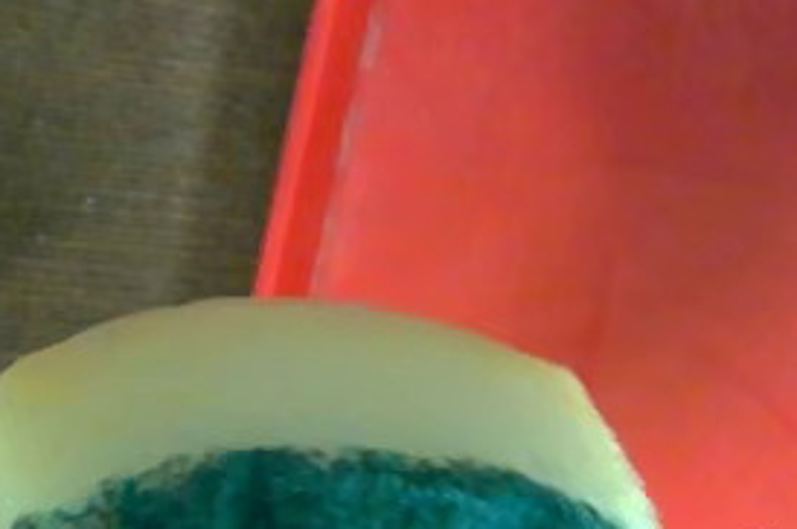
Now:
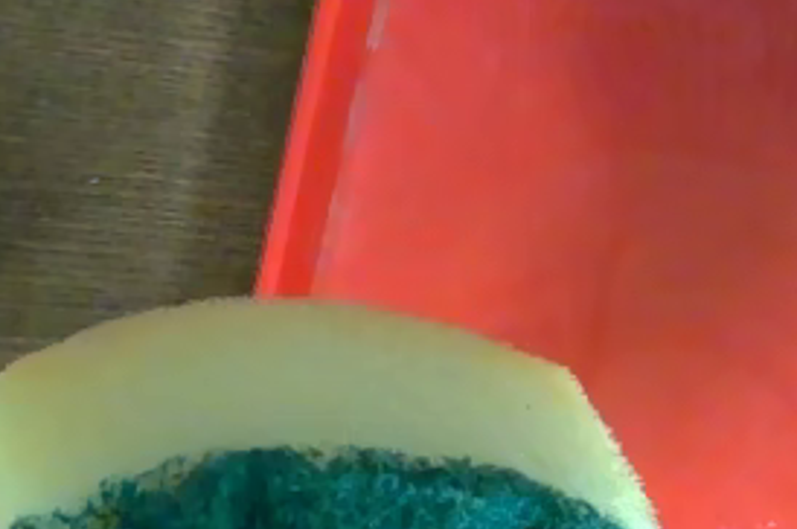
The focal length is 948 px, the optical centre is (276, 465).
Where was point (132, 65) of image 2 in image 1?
[127, 83]
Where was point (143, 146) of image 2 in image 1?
[139, 163]
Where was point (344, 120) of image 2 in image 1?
[338, 137]
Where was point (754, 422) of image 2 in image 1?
[748, 435]
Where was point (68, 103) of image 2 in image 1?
[64, 121]
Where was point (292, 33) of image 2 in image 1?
[286, 51]
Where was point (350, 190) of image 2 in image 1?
[344, 206]
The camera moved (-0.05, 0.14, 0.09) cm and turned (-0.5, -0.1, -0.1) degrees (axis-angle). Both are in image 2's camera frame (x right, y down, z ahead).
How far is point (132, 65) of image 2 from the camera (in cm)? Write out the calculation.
Match in image 1: (127, 83)
Lens distortion: small
Corrected for the turn = (127, 83) rotated by (0.5, 0.1, 0.1) degrees = (129, 73)
Disparity in y = 73 - 65 = 8 px, too small to triangulate
Estimated depth ~ 19.2 cm
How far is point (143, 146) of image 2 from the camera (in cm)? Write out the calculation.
Match in image 1: (139, 163)
Lens distortion: small
Corrected for the turn = (139, 163) rotated by (0.5, 0.1, 0.1) degrees = (141, 154)
Disparity in y = 154 - 146 = 8 px, too small to triangulate
Estimated depth ~ 19.5 cm
